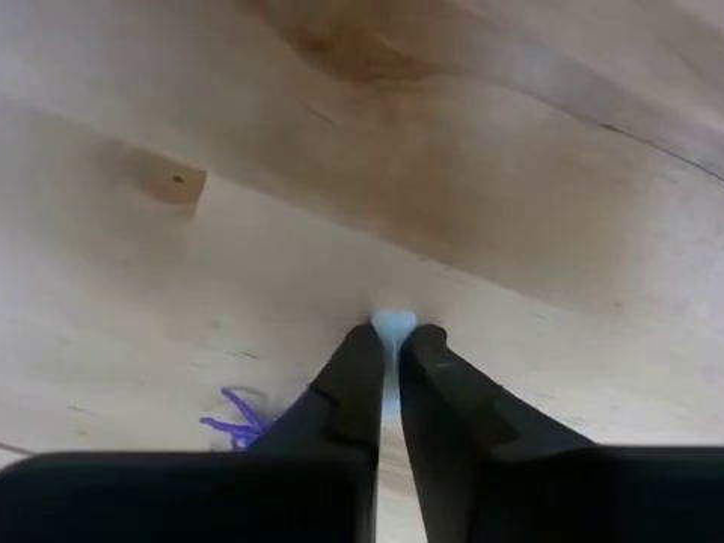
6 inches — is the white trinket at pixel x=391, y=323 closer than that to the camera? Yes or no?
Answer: yes
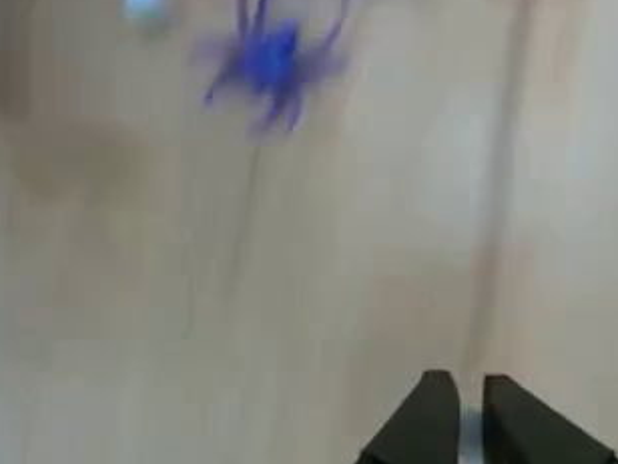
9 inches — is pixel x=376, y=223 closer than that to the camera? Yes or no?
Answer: yes
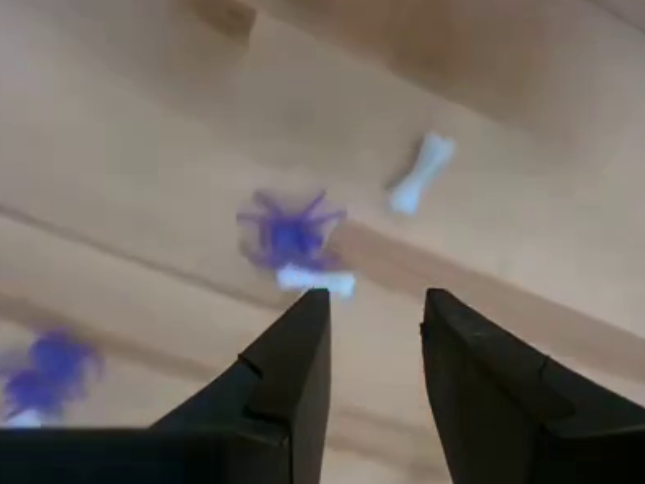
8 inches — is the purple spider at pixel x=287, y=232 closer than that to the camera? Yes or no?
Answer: yes
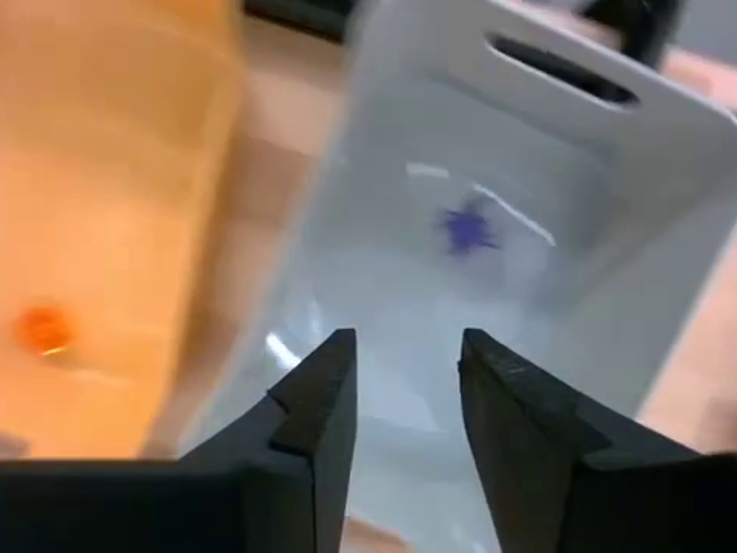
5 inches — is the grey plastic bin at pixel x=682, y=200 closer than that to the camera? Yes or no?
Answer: no
